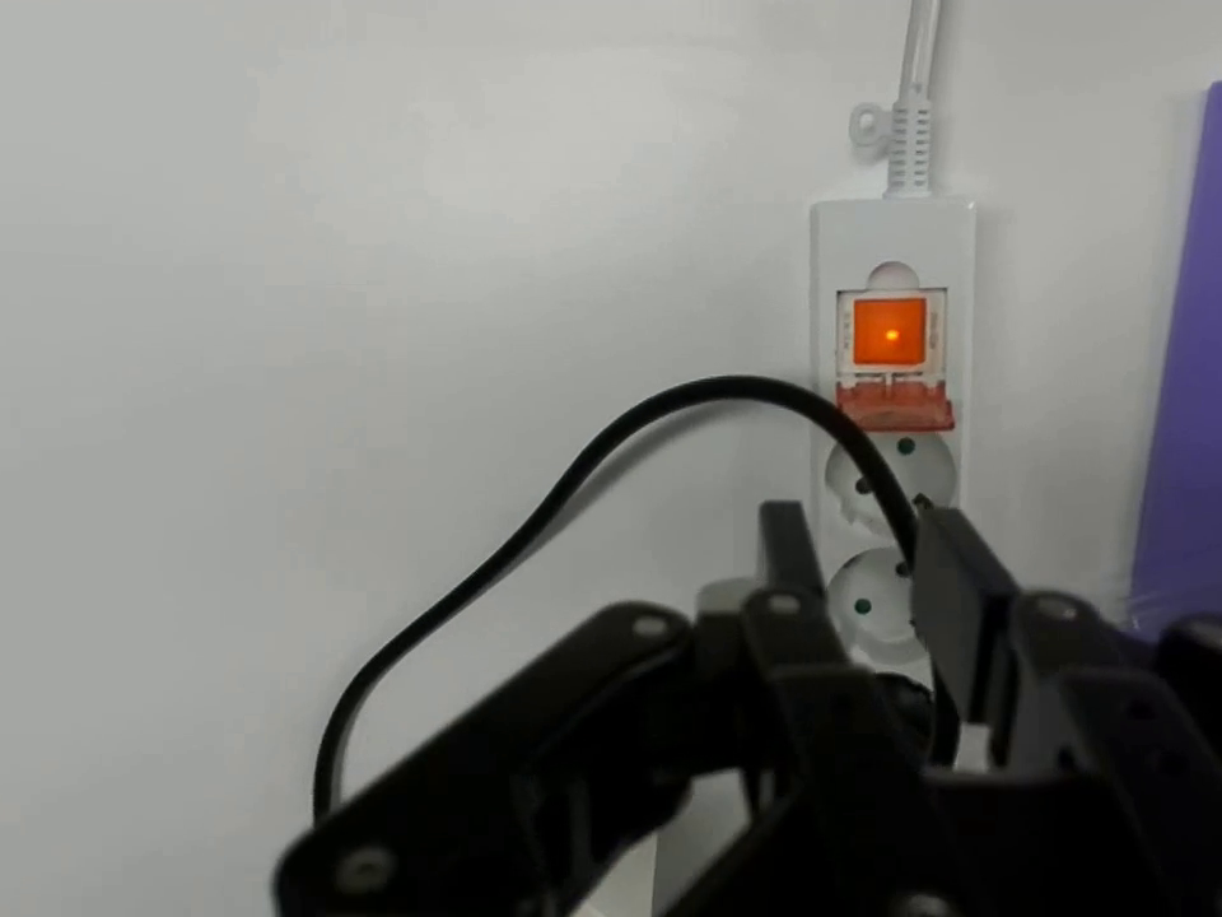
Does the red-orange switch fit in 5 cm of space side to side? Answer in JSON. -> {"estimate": true}
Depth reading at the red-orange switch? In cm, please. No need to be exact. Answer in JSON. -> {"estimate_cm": 28}
